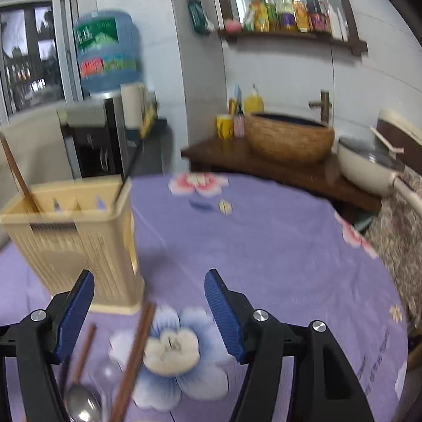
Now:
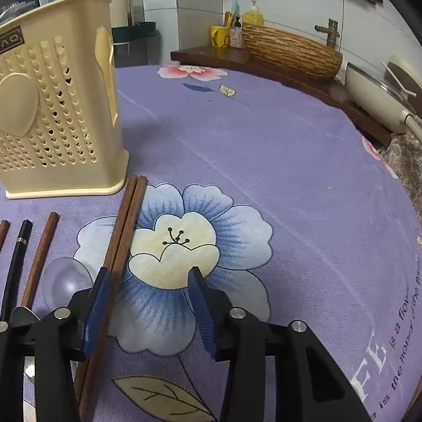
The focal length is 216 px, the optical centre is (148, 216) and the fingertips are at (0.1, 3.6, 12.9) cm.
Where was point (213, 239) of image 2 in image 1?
[196, 348]
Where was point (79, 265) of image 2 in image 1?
[112, 359]
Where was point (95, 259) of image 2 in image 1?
[122, 355]
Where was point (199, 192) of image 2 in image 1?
[190, 313]
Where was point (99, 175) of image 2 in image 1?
[124, 300]
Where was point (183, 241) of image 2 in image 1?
[178, 348]
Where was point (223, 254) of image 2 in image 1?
[202, 356]
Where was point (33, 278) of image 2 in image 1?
[81, 365]
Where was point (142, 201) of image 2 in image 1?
[152, 320]
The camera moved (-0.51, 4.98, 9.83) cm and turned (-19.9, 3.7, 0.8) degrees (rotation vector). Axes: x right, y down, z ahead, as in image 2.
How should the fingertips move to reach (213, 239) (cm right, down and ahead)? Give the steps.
Match in image 1: (196, 348)
Lens distortion: too large to triangulate
Depth ≈ 14.9 cm
Right of the camera ≈ 4.6 cm
Down from the camera ≈ 1.7 cm
From the fingertips = (right, down, depth) − fingertips = (4.6, 1.7, 14.9) − (0.1, 3.6, 12.9) = (4.5, -1.9, 2.0) cm
Between the fingers? no
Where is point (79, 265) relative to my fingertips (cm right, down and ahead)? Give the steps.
Match in image 1: (112, 359)
Lens distortion: too large to triangulate
Depth ≈ 14.4 cm
Right of the camera ≈ -4.8 cm
Down from the camera ≈ 3.5 cm
From the fingertips = (right, down, depth) − fingertips = (-4.8, 3.5, 14.4) − (0.1, 3.6, 12.9) = (-4.9, -0.1, 1.5) cm
Between the fingers? maybe
